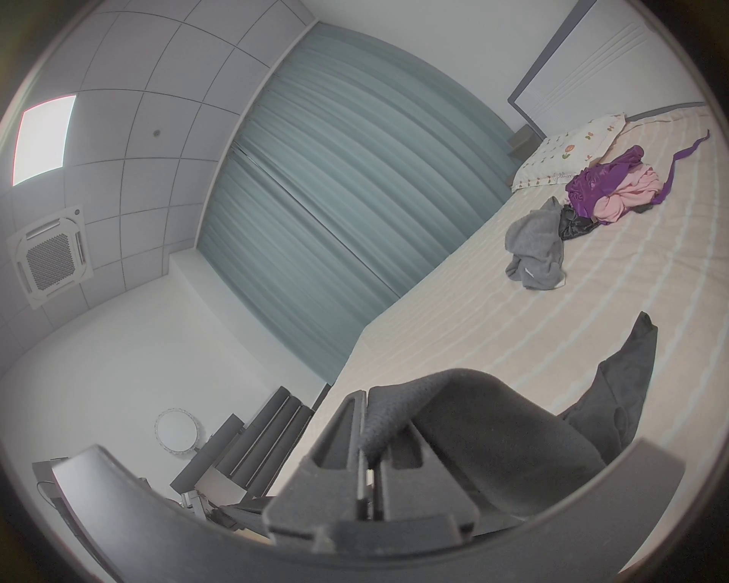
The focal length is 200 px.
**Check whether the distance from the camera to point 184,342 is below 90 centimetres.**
No.

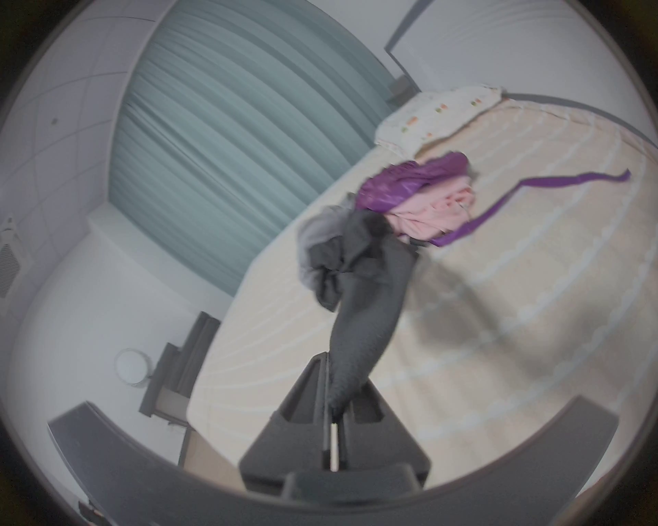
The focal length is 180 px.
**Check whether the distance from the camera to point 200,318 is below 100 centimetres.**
No.

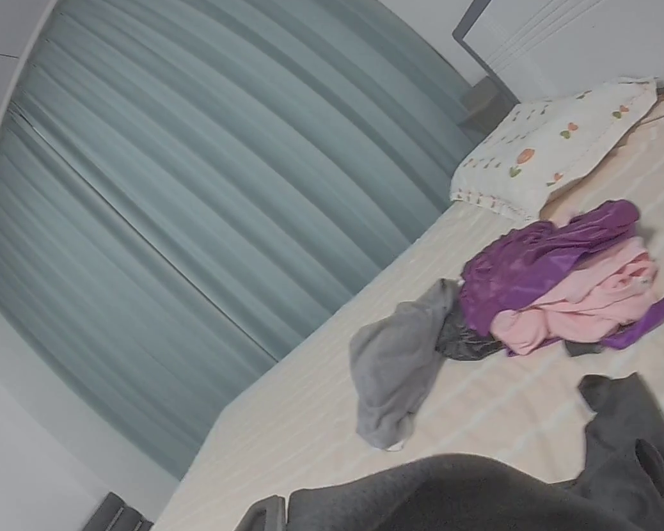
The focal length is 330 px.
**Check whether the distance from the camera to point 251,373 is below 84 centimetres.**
No.

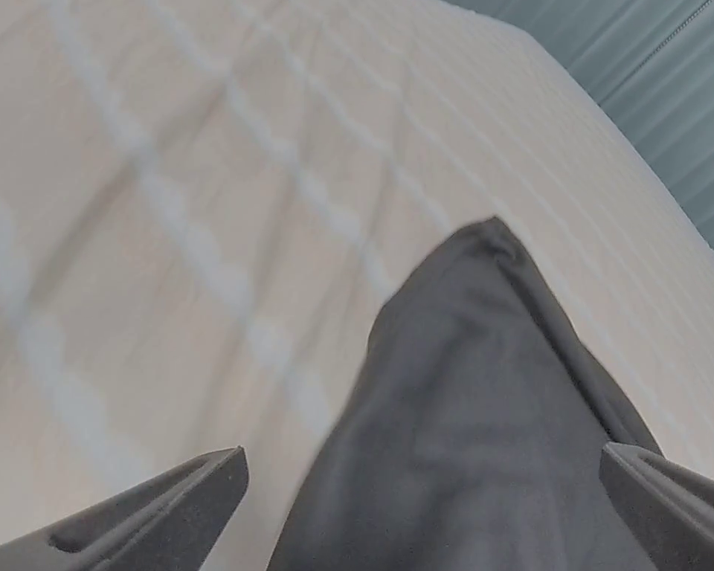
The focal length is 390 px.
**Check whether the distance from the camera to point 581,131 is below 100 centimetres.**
Yes.

